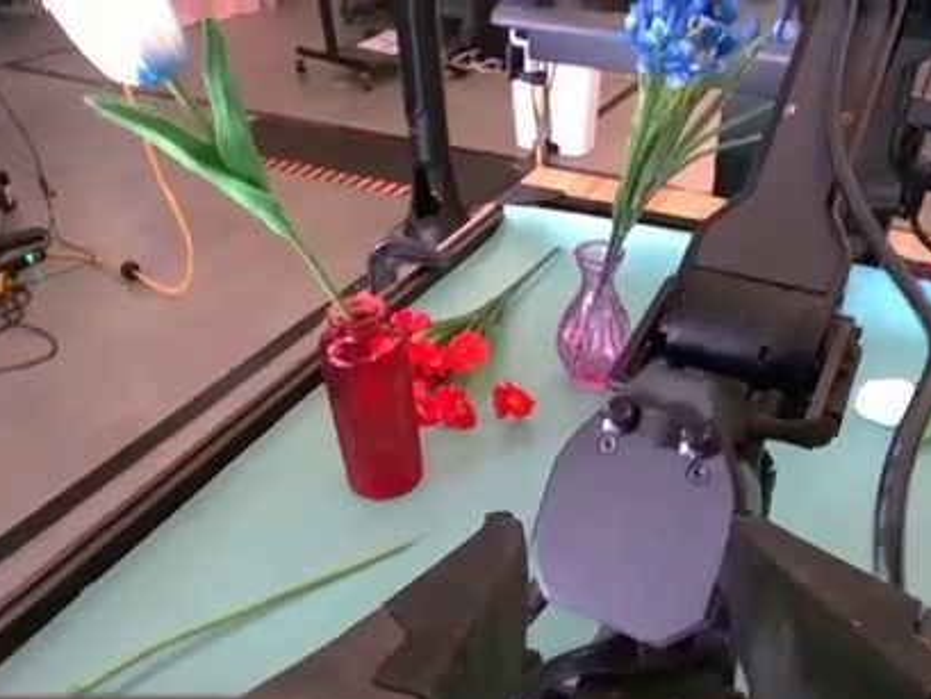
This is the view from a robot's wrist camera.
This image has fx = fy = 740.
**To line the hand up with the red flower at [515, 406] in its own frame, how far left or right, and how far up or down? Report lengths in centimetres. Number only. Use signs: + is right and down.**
-4.7, 12.1

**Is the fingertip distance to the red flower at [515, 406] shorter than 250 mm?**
nope

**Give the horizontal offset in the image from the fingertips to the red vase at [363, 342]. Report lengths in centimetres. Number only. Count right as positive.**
-13.0

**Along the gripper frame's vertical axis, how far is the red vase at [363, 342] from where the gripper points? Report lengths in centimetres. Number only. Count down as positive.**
5.2

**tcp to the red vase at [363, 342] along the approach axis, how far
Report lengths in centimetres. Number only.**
32.7

